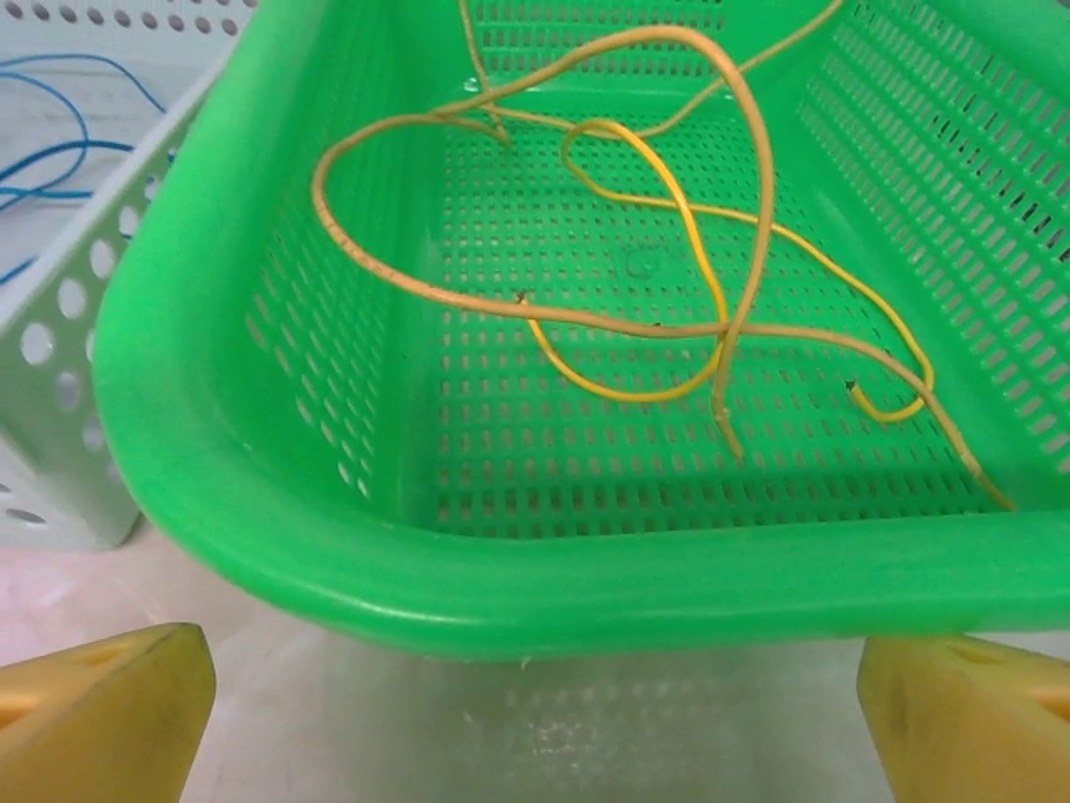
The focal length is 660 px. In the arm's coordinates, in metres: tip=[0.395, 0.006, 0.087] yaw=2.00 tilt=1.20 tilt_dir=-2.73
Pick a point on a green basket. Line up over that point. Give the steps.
Green basket: at (502, 586)
Where the gripper would land: (539, 657)
Gap right in the image ~ -0.006 m
Gap up in the image ~ 0.003 m
Image right, in the arm's axes = (cos(yaw), sin(yaw)) = (cos(2.00), sin(2.00)) = (-0.416, 0.909)
Image up, in the arm's axes = (-sin(yaw), cos(yaw)) = (-0.909, -0.416)
Move = gap right * image right + gap up * image up = -0.006 * (-0.416, 0.909) + 0.003 * (-0.909, -0.416) = (0.000, -0.007) m
Goal = tip + move = (0.395, 0.006) + (0.000, -0.007) = (0.395, -0.001) m
Length of the move = sqrt(0.000**2 + (-0.007)**2) = 0.007 m
Lined up already (within 0.02 m)? 0.007 < 0.02, so yes
